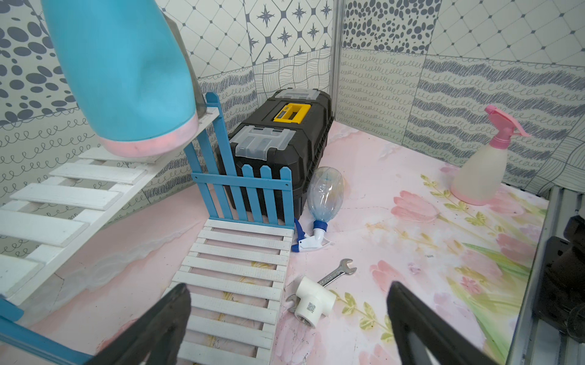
[request] Distance the end effector must still advance to come level with the black toolbox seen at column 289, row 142 in cm? A rough figure will do. Number only.
[reply] 34
[request] Is the gripper pointing at the black toolbox tightly enough, meaning within 2.2 centimetres?
[reply] No.
